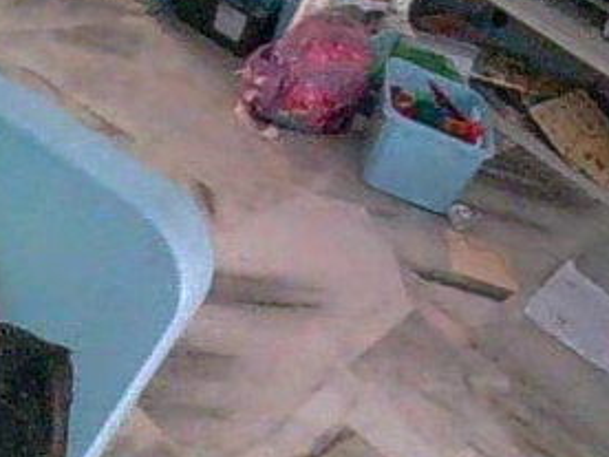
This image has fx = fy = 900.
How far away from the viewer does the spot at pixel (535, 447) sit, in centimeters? 126.1 cm.
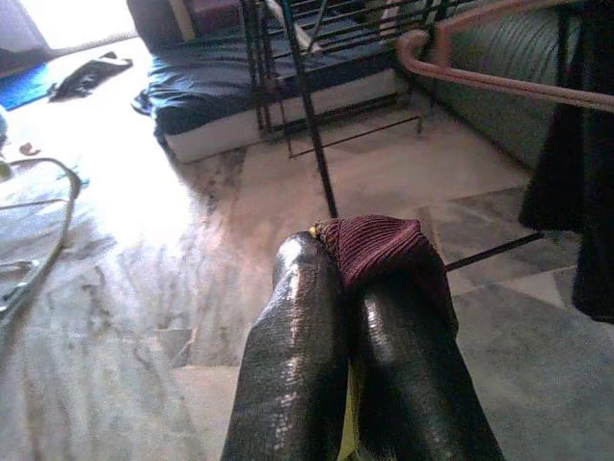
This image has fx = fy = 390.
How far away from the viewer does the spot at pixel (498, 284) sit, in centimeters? 86.9 cm.
